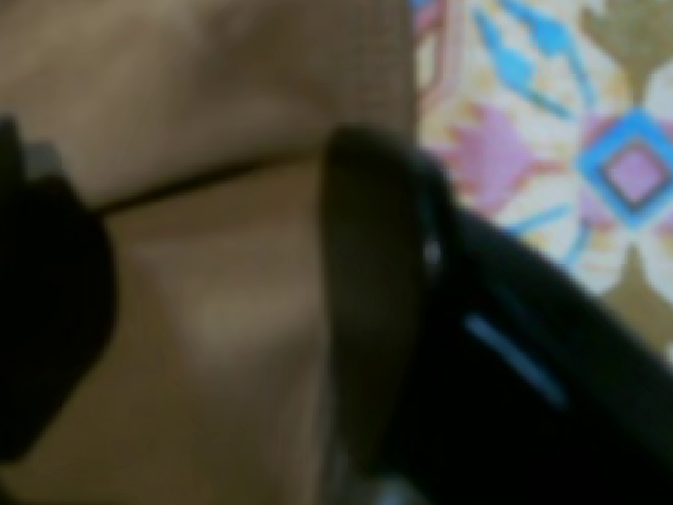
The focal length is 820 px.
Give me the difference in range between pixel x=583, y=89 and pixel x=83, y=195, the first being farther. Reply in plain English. Along the optical axis, pixel x=583, y=89 lies beyond pixel x=83, y=195 by 2.5 cm.
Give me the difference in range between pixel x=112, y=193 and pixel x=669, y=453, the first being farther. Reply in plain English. Along the optical axis, pixel x=112, y=193 lies beyond pixel x=669, y=453 by 3.2 cm.
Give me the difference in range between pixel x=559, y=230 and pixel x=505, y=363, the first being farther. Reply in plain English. Along the optical axis, pixel x=559, y=230 lies beyond pixel x=505, y=363 by 4.0 cm.
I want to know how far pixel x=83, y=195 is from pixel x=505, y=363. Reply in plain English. The segment joining pixel x=83, y=195 and pixel x=505, y=363 has a length of 5.3 cm.
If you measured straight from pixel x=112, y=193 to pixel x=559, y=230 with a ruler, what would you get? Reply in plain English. Between pixel x=112, y=193 and pixel x=559, y=230, the distance is 6.1 cm.
